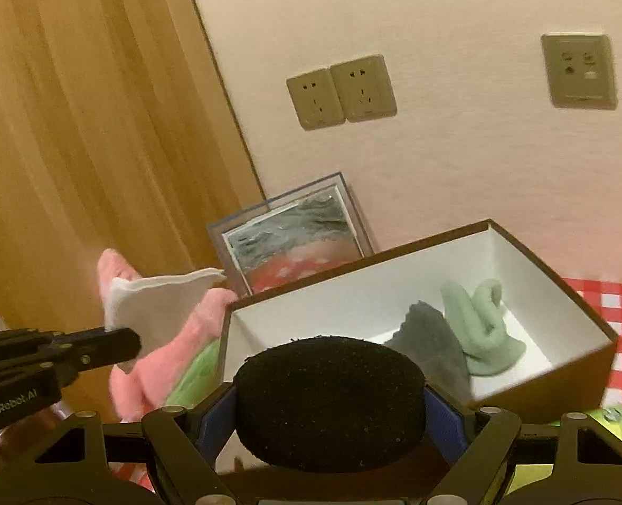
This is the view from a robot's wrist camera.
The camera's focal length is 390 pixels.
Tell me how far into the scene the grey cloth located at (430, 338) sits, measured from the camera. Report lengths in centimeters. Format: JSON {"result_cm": 40.1}
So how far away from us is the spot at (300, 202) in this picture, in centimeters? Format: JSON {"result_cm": 59.7}
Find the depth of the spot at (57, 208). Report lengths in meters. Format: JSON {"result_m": 0.452}
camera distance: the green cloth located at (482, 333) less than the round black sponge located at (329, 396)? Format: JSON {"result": false}
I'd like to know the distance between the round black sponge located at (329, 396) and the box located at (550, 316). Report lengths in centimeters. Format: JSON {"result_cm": 32.6}
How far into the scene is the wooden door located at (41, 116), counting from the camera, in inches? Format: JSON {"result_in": 16.5}
